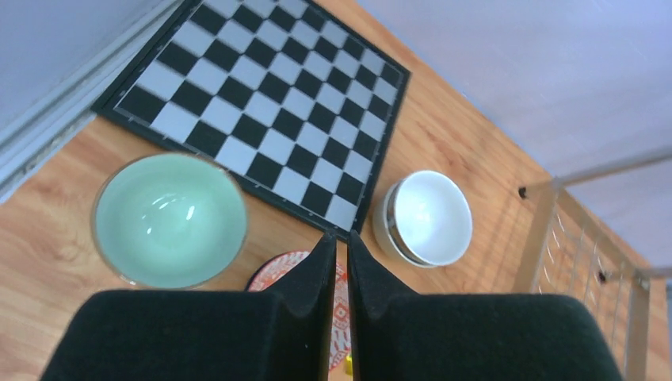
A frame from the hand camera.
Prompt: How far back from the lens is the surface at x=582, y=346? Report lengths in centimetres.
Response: 3.1 centimetres.

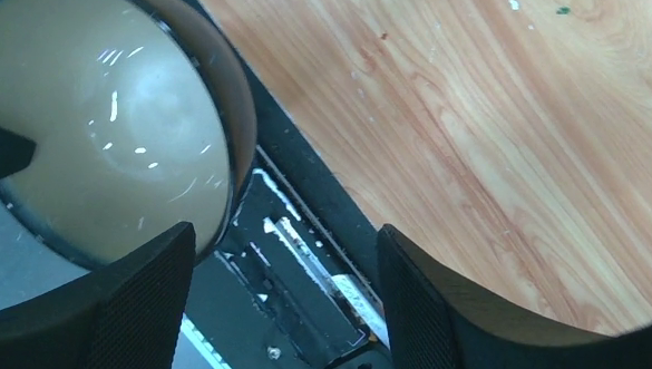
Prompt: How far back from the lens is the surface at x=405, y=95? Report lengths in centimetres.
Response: 27.8 centimetres.

